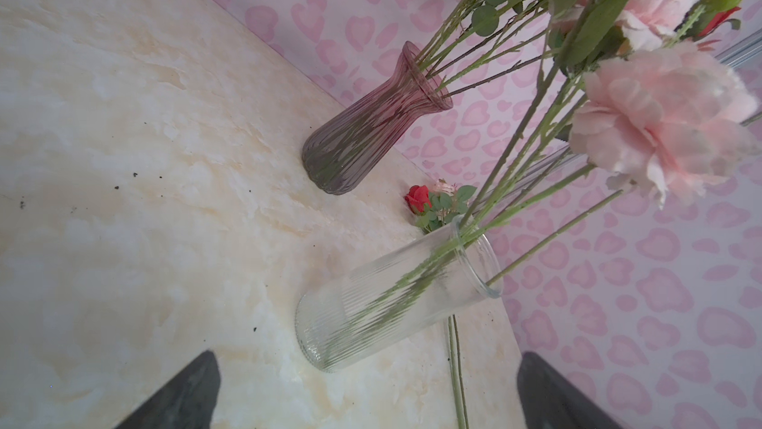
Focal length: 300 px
1. To guard the ribbed purple vase at (354, 140) against a sideways collision with the pink bloom at (658, 129), on which side of the ribbed purple vase at (354, 140) should a bumper go, right or left?
Right.
2. If air were blown at the pink bloom at (658, 129) from the photo's middle outward, which way would the pink bloom at (658, 129) be pushed, right or left?
Right.
3. If a flash went off at the camera, which object would its light reach last, the pink bloom at (658, 129) or the ribbed purple vase at (354, 140)?
The ribbed purple vase.
